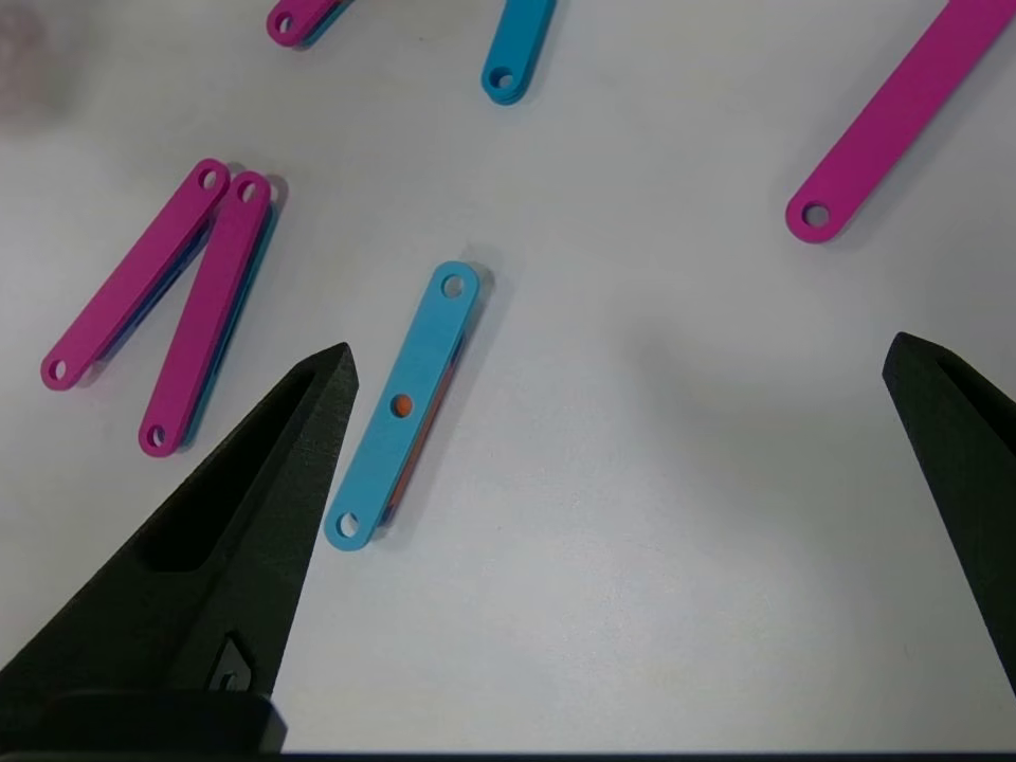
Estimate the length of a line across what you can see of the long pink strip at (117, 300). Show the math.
Physical size: about 12.9 cm
Endpoints: (49, 388), (224, 164)
Apparent size = sqrt((224 - 49)^2 + (388 - 164)^2) = 284 px
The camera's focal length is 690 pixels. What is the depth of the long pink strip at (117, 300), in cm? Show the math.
Distance = focal length * physical size / apparent size = 690 * 12.9 / 284 = 31.3 cm
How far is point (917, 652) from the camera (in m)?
0.221
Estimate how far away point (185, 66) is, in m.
0.326
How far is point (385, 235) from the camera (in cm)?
28.8
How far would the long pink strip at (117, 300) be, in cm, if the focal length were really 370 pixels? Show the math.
Distance = focal length * physical size / apparent size = 370 * 12.9 / 284 = 16.8 cm
